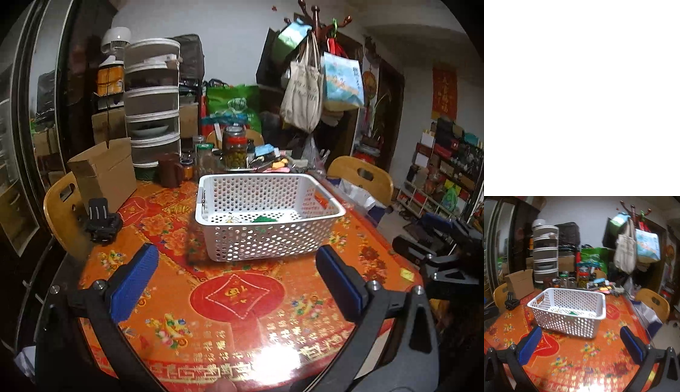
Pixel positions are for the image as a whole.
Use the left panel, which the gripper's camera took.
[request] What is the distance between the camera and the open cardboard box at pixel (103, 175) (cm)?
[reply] 43.6 cm
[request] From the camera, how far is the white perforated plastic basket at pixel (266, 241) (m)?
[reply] 0.346 m
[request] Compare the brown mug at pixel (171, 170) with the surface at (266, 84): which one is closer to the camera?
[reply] the brown mug at pixel (171, 170)
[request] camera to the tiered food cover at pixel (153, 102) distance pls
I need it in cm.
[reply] 59.4 cm
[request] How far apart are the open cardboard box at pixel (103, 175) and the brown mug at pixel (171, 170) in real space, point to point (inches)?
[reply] 10.2 in
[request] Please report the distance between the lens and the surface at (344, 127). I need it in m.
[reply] 1.171 m
